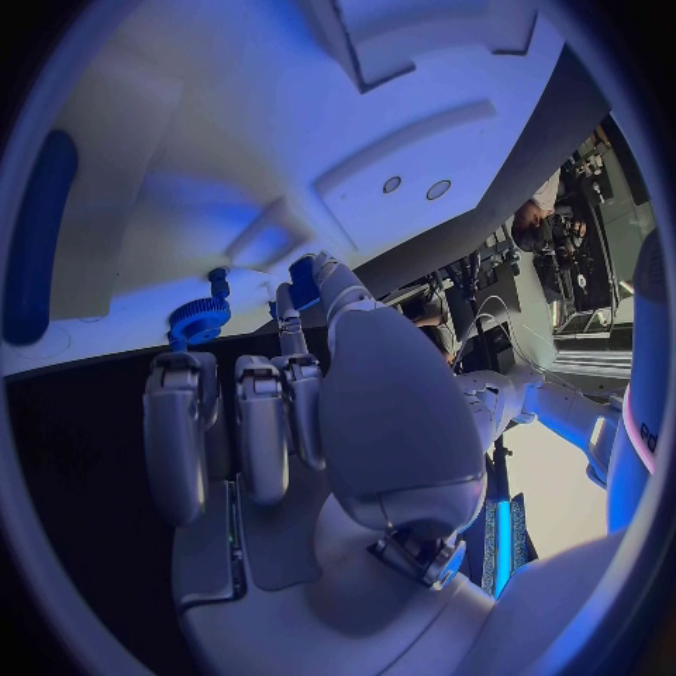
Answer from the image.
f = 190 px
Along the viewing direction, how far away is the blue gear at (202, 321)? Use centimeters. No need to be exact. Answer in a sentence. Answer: The blue gear at (202, 321) appears at a camera distance of 15 cm.
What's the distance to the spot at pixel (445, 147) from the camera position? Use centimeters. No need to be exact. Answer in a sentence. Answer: Measured from the camera, the spot at pixel (445, 147) is 7 cm away.
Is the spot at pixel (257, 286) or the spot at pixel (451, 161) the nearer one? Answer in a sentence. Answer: Of the spot at pixel (257, 286) and the spot at pixel (451, 161), nearest the camera position is the spot at pixel (451, 161).
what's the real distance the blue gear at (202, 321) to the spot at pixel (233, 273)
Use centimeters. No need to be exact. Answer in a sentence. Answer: The estimated distance from the spot at pixel (233, 273) to the blue gear at (202, 321) is 5 cm.
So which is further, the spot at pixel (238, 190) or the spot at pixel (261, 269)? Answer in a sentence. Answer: Of the spot at pixel (238, 190) and the spot at pixel (261, 269), the more remote from the camera is the spot at pixel (261, 269).
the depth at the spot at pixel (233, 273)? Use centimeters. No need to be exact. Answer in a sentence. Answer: The spot at pixel (233, 273) lies at roughly 13 cm from the camera.
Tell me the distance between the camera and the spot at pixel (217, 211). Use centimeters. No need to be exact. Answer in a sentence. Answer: From the viewpoint of this photo, the spot at pixel (217, 211) is 8 cm away.
